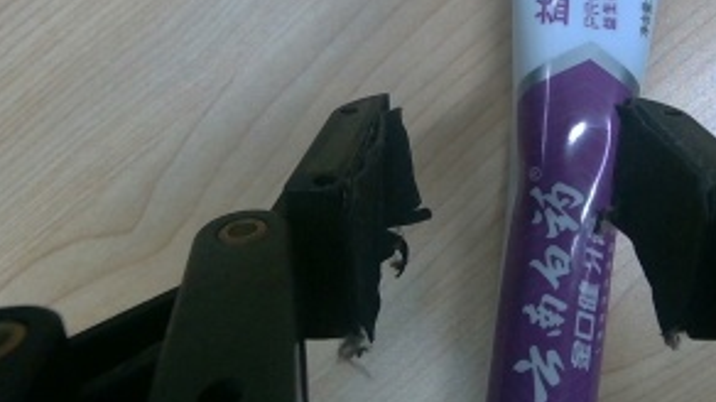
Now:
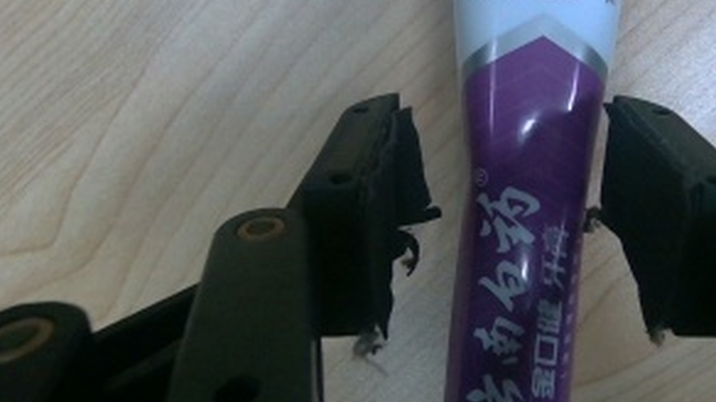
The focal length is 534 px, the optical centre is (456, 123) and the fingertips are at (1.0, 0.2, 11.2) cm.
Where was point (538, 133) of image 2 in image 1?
[583, 138]
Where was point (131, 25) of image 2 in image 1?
[226, 38]
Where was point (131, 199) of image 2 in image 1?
[209, 191]
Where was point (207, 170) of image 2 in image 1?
[281, 167]
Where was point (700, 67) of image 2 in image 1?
[713, 94]
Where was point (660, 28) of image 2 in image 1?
[680, 60]
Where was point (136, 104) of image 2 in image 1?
[223, 106]
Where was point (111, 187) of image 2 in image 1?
[193, 180]
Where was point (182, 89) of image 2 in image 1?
[266, 95]
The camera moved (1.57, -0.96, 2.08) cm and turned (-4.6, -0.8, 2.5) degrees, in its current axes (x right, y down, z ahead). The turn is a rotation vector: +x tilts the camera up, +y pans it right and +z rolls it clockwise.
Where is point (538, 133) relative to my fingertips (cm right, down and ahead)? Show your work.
Match in image 1: (583, 138)
Lens distortion: small
Corrected for the turn = (583, 138) rotated by (4.6, 0.8, -2.5) degrees = (591, 89)
Shift in x = 591 − 538 = 53 px
Pixels from centre = 591 − 456 = 135 px
Depth = (focal length × move right − pixels from centre × move ahead) ÷ shift = (534 × 1.57 − 135 × 2.08) ÷ 53 = (838.38 − 280.8) ÷ 53 = 557.58 ÷ 53 = 10.5 cm
Right of the camera = (x − centre x) × depth ÷ focal length = (538 − 456) × 10.5 ÷ 534 = 1.6 cm
Down from the camera = (y − centre y) × depth ÷ focal length = (133 − 123) × 10.5 ÷ 534 = 0.2 cm
From the fingertips = (right, down, depth) − fingertips = (1.6, 0.2, 10.5) − (1.0, 0.2, 11.2) = (0.6, 0.0, -0.7) cm
Would the fingertips close on that exact spot? yes
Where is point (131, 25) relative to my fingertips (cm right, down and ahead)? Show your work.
Match in image 1: (226, 38)
Lens distortion: small
Corrected for the turn = (226, 38) rotated by (4.6, 0.8, -2.5) degrees = (227, 4)
Shift in x = 227 − 131 = 96 px
Pixels from centre = 227 − 456 = -229 px
Depth = (focal length × move right − pixels from centre × move ahead) ÷ shift = (534 × 1.57 − (-229) × 2.08) ÷ 96 = (838.38 − (-476.32)) ÷ 96 = 1314.7 ÷ 96 = 13.7 cm
Right of the camera = (x − centre x) × depth ÷ focal length = (131 − 456) × 13.7 ÷ 534 = -8.3 cm
Down from the camera = (y − centre y) × depth ÷ focal length = (25 − 123) × 13.7 ÷ 534 = -2.5 cm
From the fingertips = (right, down, depth) − fingertips = (-8.3, -2.5, 13.7) − (1.0, 0.2, 11.2) = (-9.3, -2.7, 2.5) cm
Would the fingertips close on that exact spot? no
